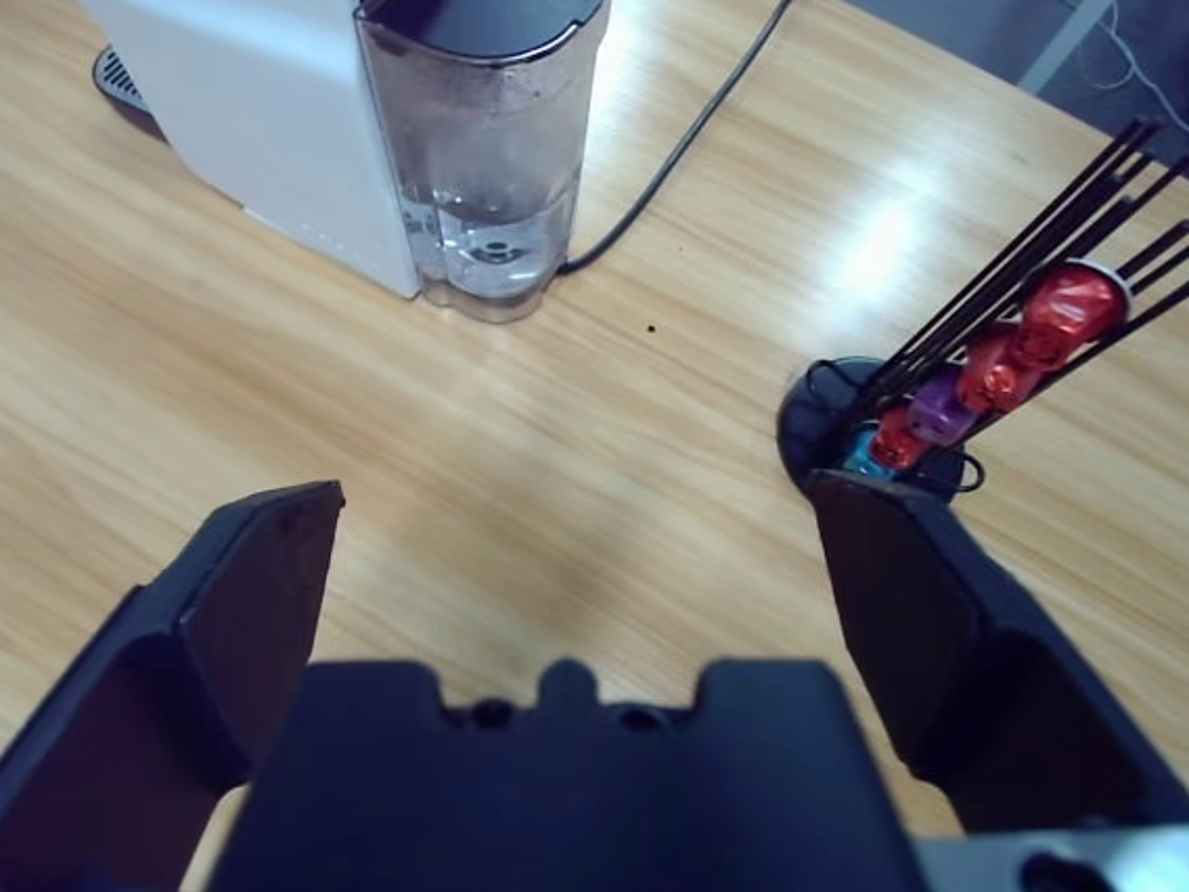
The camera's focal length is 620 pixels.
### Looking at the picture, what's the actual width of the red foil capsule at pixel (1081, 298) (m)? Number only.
0.026

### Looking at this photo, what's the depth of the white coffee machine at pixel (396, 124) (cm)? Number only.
26.1

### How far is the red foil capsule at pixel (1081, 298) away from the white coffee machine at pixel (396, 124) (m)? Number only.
0.269

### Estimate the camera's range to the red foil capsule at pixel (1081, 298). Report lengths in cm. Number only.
21.2

